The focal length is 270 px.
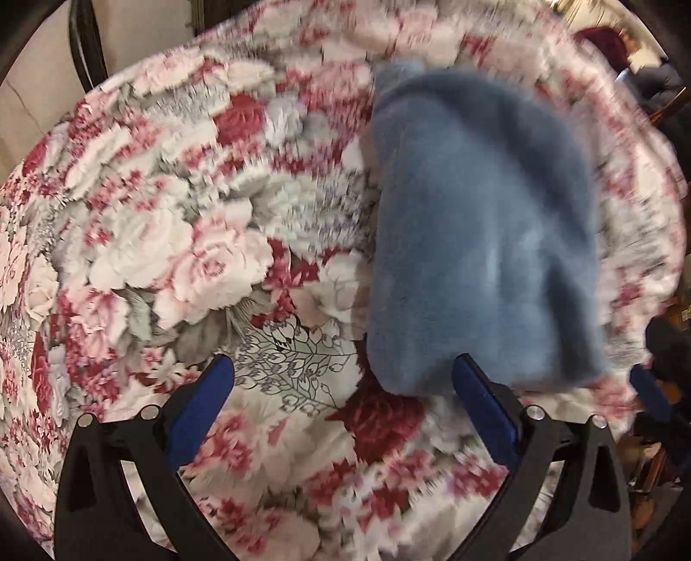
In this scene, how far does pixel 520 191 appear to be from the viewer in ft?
0.401

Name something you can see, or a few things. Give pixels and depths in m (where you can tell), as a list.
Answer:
- small fluffy blue garment (479, 225): 0.119 m
- seated person (613, 43)

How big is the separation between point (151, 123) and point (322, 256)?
246mm

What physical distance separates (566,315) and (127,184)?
347 mm

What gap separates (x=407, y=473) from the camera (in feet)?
0.391

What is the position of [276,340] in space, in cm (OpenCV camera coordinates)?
(-4.2, 3.8, 16.7)

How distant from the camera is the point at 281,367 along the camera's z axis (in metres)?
0.157

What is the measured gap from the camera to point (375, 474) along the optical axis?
122 millimetres

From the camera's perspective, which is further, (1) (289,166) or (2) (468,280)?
(1) (289,166)

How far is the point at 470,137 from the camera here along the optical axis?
13.4cm

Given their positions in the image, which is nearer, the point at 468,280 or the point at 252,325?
the point at 468,280

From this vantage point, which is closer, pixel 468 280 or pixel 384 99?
pixel 468 280

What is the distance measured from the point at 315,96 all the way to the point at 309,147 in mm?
74

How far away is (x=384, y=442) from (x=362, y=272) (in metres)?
0.116

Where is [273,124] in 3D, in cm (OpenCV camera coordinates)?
(-6.5, -15.4, 21.6)

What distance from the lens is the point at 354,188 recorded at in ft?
0.697

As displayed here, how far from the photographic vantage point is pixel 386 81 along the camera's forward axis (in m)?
0.174

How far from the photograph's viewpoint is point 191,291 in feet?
0.554
